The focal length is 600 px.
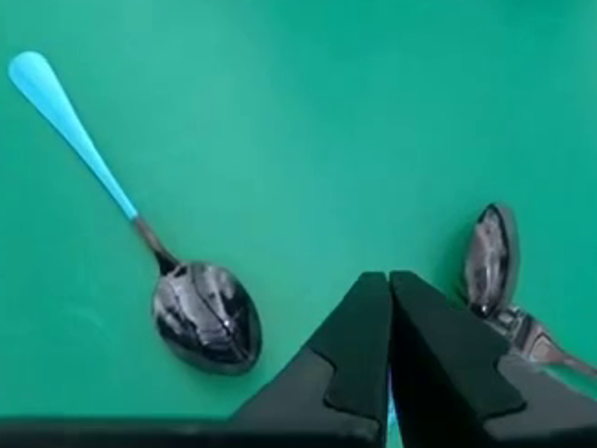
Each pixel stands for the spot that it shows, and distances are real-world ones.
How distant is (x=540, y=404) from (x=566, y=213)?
0.28 meters

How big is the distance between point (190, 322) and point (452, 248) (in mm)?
133

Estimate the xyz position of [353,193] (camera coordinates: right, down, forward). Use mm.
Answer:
(28, -16, 304)

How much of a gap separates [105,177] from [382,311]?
0.778 ft

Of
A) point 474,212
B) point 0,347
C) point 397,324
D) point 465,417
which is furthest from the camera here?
point 474,212

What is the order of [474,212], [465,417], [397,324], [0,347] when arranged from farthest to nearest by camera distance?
1. [474,212]
2. [0,347]
3. [397,324]
4. [465,417]

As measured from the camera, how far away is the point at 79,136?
0.30 meters

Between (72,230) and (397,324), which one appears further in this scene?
(72,230)

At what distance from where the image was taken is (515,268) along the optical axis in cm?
28.6

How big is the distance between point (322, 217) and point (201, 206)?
6.0 centimetres

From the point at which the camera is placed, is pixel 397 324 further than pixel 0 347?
No

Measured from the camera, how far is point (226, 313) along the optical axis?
263 mm

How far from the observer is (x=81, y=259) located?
0.928ft

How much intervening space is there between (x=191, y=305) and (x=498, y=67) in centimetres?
21.7

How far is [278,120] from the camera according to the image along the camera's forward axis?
1.026ft

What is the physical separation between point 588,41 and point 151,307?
0.29 m

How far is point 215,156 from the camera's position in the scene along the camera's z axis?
304mm

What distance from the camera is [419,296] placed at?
9.3 centimetres

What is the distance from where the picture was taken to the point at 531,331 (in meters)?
0.28

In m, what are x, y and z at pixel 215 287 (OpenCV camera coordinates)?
(-0.036, 0.028, 0.266)

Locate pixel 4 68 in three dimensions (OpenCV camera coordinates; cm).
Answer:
(-15.1, -8.0, 30.9)

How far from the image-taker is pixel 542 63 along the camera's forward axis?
1.109ft
